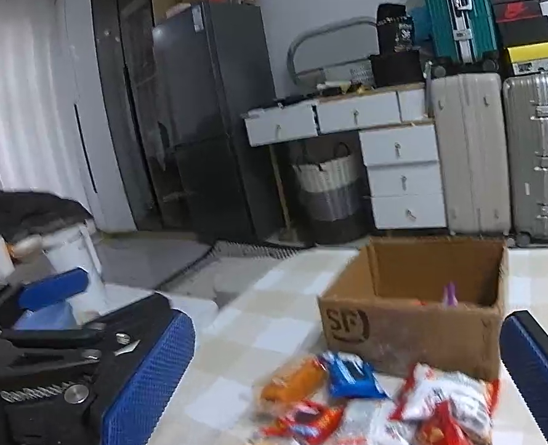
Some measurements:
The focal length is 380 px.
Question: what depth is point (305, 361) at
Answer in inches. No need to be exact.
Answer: Roughly 17in.

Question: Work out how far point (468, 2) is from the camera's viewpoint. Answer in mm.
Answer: That's 1285mm.

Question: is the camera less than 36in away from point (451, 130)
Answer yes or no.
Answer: No

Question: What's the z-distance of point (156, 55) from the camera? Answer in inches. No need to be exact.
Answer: Point (156, 55) sits about 89in away.

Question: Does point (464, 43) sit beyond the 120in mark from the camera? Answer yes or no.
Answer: No

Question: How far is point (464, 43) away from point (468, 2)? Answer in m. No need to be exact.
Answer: ~0.20m

